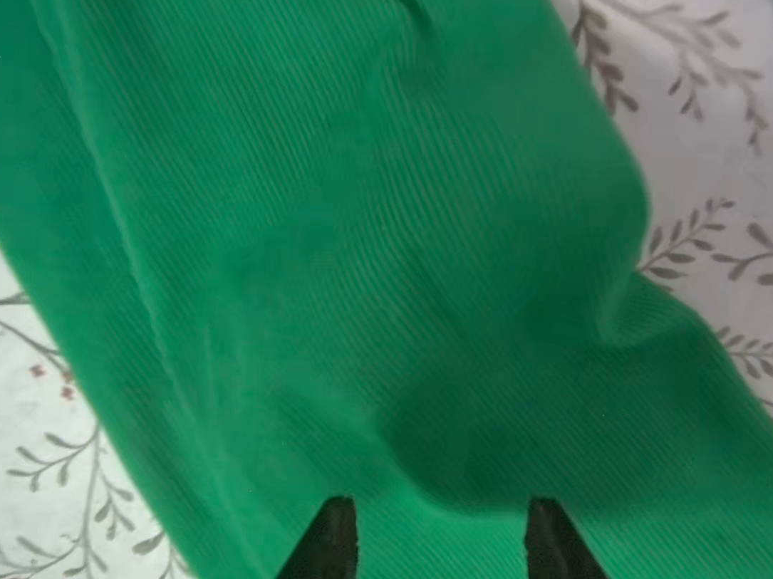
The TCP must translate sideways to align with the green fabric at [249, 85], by 0.042m left.
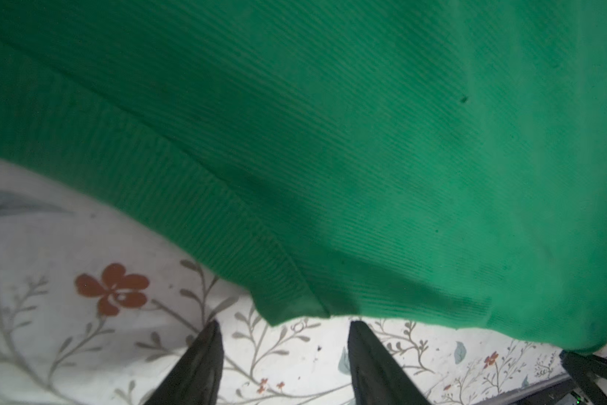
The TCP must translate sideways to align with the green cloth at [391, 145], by 0.037m right.
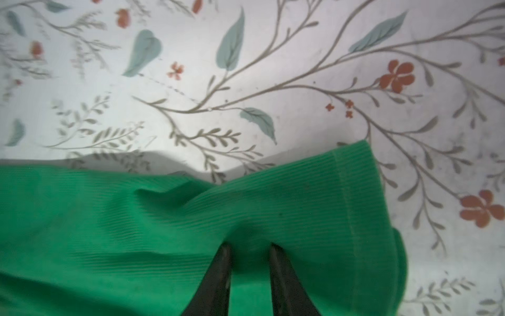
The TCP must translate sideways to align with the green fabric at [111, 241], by 0.092m left.
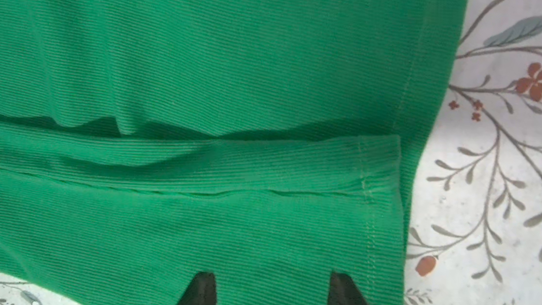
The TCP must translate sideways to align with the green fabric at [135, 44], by 0.072m left.
